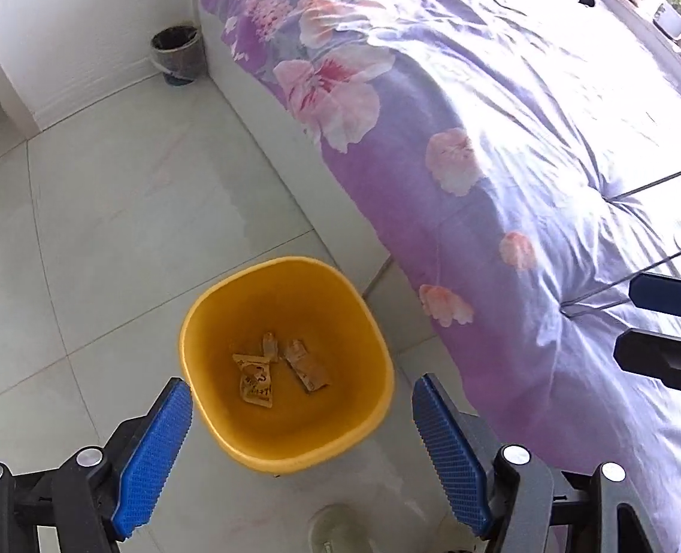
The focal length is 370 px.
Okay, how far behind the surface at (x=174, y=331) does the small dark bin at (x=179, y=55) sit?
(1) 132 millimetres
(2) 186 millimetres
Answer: (1)
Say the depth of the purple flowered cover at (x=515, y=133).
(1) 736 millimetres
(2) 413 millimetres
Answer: (2)
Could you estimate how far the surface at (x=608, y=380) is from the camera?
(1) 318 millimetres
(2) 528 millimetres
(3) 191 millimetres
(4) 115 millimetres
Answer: (1)
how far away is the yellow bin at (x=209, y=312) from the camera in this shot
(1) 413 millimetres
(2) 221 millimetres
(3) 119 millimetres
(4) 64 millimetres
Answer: (1)
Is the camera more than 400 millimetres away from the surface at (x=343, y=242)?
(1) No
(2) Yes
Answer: (2)
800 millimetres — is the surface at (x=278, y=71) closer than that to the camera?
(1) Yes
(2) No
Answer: (1)
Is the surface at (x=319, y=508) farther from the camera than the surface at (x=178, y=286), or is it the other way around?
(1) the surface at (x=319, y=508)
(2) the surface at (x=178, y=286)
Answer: (2)
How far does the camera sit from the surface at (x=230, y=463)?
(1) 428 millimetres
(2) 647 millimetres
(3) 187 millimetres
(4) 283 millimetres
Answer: (2)
